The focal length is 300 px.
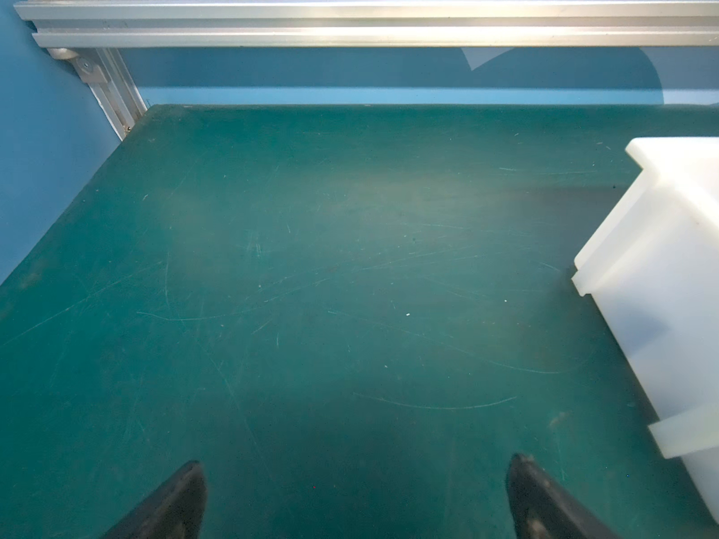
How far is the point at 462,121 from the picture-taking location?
1.081 feet

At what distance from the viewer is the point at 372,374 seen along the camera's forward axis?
164 mm

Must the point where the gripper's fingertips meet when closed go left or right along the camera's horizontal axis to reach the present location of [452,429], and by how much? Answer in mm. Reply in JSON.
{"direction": "right", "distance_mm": 48}

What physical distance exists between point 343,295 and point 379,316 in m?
0.027

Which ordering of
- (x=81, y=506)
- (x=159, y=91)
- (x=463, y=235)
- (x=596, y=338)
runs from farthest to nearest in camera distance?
(x=159, y=91)
(x=463, y=235)
(x=596, y=338)
(x=81, y=506)

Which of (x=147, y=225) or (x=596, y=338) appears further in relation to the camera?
(x=147, y=225)

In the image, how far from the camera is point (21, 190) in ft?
0.840

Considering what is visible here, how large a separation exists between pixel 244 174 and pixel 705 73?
480 millimetres

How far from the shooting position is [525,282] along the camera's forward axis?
203 millimetres

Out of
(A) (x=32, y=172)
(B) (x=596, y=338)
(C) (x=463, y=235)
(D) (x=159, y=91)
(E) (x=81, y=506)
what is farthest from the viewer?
(D) (x=159, y=91)

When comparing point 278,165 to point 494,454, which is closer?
point 494,454

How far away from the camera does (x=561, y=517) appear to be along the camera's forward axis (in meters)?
0.065

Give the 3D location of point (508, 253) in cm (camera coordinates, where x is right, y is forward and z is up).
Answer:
(10.6, 21.9, 1.0)

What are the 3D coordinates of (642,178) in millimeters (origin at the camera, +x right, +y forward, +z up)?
(144, 160, 43)

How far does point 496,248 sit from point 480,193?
0.057 m

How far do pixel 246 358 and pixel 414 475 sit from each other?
0.105 meters

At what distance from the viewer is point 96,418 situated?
14.9cm

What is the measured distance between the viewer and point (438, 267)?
0.210 m

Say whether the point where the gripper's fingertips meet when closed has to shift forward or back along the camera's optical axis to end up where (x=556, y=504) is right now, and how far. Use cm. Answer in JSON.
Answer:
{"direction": "back", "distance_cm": 2.3}

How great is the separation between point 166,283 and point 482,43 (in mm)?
331

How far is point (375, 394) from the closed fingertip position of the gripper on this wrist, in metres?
0.067

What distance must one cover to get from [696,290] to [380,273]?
0.496 feet

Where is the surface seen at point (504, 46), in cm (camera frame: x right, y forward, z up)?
(13.5, 29.5, 19.3)

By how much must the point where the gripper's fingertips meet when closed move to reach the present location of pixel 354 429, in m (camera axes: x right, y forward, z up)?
(0.000, 0.056, -0.019)

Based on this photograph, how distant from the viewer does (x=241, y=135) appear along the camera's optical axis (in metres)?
0.314

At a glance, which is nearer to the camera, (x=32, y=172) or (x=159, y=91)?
(x=32, y=172)

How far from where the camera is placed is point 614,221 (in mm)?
177
